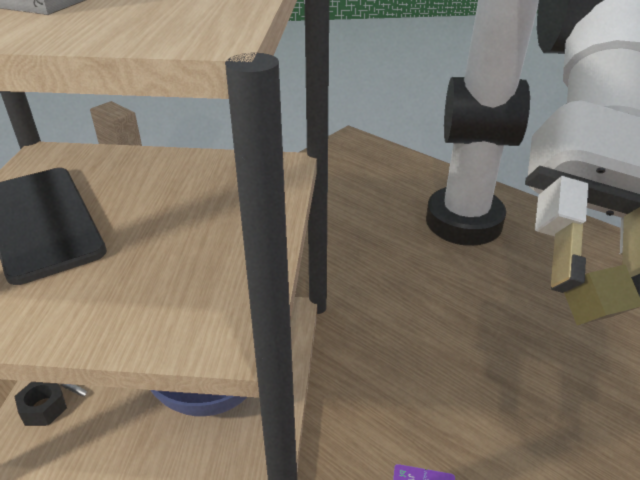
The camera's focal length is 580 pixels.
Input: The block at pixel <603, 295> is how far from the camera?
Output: 12.7 in
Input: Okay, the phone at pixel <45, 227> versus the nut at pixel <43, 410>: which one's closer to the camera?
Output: The phone
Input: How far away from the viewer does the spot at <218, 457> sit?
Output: 20.3 in
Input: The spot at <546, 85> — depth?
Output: 112.3 in
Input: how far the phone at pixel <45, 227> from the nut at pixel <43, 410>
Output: 7.5 in
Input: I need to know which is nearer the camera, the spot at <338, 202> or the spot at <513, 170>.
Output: The spot at <338, 202>
